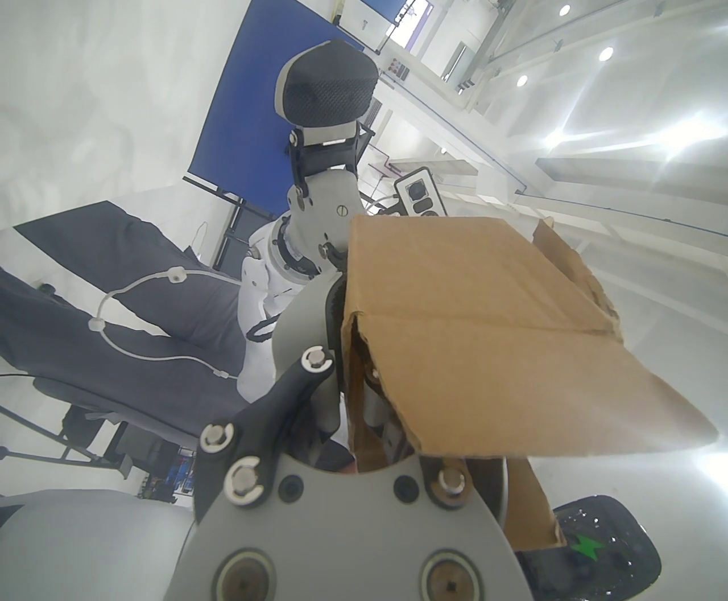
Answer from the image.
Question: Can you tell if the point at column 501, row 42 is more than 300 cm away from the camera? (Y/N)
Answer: Y

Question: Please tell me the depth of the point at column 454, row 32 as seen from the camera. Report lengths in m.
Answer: 5.680 m.

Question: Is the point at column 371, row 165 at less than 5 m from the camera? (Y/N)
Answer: N

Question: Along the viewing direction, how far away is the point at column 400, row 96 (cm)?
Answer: Looks like 600.4 cm.

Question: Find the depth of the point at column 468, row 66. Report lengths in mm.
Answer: 6144 mm or so.

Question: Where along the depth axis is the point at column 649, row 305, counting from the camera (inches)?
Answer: Estimated at 215.4 in.

